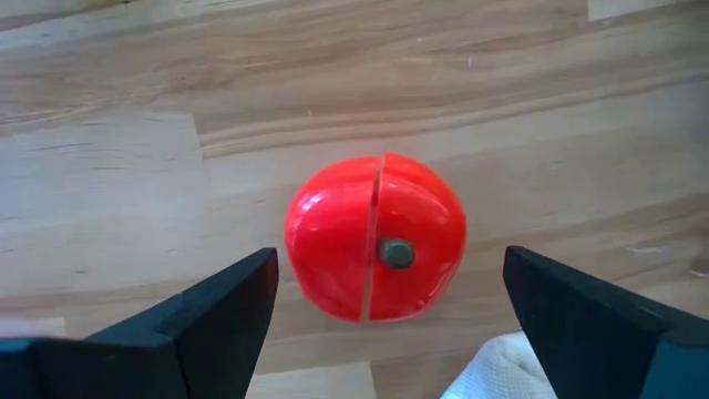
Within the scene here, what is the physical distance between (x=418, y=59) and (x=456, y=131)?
3.5 centimetres

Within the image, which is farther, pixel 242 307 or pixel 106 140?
pixel 106 140

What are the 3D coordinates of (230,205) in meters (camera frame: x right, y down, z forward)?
(-0.059, 0.002, 0.167)

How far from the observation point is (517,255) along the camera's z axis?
9.9 cm

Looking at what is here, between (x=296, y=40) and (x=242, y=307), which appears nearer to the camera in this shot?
(x=242, y=307)

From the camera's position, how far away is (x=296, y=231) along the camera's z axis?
11.0cm

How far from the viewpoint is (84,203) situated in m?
0.17

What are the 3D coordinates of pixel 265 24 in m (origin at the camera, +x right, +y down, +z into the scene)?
(-0.040, -0.076, 0.154)

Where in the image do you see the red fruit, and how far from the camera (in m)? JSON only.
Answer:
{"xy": [374, 239], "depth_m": 0.104}

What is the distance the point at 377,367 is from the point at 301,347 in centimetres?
3.8

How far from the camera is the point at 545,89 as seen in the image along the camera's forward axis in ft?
0.50

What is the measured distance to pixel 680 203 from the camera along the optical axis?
15.2cm

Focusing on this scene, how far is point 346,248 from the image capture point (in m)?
0.11

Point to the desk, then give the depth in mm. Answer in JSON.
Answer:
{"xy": [134, 67], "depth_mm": 159}

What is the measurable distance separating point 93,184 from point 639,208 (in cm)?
24.7

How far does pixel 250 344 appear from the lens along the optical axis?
8.7 centimetres

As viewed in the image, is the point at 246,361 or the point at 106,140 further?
the point at 106,140

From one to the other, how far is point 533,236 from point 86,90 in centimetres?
21.1

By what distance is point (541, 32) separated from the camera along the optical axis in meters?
0.15
